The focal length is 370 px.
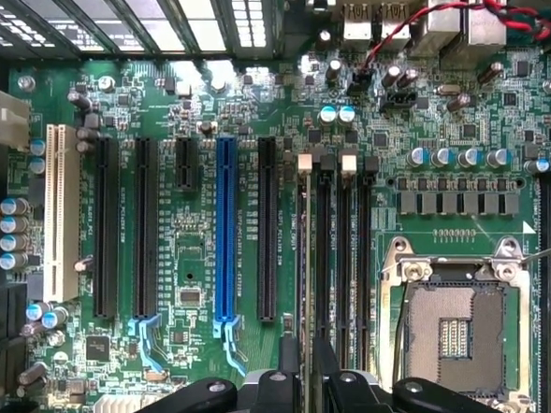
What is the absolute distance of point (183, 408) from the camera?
84 mm

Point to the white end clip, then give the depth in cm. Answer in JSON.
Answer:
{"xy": [305, 163], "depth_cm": 17.1}

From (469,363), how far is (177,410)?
16.1 cm

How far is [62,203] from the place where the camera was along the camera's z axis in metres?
0.175

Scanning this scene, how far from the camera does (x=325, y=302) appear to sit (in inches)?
7.27

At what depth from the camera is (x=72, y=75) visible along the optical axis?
19.2 cm

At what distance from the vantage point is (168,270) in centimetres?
18.9

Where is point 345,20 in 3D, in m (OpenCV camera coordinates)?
(0.033, -0.088, 0.174)

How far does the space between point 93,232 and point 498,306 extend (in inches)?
8.25

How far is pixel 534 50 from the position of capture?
18.9 centimetres

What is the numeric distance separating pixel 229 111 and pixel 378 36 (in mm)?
82

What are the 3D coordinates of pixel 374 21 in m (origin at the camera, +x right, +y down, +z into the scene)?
(0.049, -0.092, 0.183)

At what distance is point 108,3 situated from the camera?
143mm

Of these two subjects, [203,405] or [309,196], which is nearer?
[203,405]

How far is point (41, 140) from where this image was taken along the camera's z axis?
185 millimetres

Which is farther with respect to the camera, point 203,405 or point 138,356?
point 138,356

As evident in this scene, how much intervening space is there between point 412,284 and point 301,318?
0.058 meters

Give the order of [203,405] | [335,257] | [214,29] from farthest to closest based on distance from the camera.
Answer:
[335,257]
[214,29]
[203,405]
